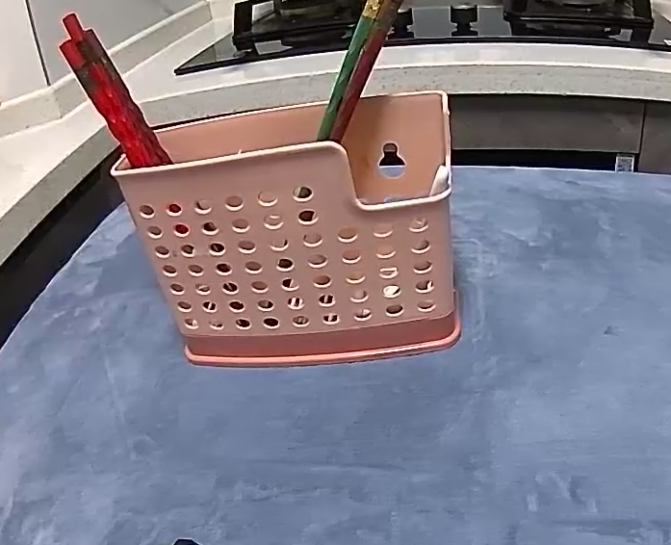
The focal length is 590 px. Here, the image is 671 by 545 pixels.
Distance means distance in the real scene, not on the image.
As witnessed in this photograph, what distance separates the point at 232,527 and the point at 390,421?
106 mm

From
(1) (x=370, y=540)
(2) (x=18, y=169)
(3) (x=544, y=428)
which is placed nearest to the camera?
(1) (x=370, y=540)

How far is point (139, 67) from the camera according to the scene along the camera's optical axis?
990 millimetres

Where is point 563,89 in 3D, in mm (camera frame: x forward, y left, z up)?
(657, -260, 229)

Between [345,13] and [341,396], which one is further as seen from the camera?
[345,13]

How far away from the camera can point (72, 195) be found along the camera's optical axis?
682mm

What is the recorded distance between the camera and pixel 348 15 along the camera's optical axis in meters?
0.93

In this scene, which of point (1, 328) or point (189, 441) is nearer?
point (189, 441)

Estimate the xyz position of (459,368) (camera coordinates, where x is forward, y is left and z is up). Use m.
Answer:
(0.348, -0.074, -0.057)

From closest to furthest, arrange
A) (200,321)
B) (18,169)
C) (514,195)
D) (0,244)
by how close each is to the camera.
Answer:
1. (200,321)
2. (514,195)
3. (0,244)
4. (18,169)

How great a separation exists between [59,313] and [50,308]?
0.01m

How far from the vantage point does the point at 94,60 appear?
12.77 inches

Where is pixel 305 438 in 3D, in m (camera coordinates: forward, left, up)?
(0.328, 0.018, -0.092)

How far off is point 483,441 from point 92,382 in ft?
0.92

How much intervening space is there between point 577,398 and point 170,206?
0.833ft

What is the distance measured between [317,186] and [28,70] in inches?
28.69

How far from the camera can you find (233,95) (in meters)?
0.76

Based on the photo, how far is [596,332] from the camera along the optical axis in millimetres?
350

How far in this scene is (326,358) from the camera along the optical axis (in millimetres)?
372

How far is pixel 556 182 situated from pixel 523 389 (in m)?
0.25

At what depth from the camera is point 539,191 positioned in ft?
1.64

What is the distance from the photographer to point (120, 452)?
34.7cm

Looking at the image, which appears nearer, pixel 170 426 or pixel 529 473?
pixel 529 473
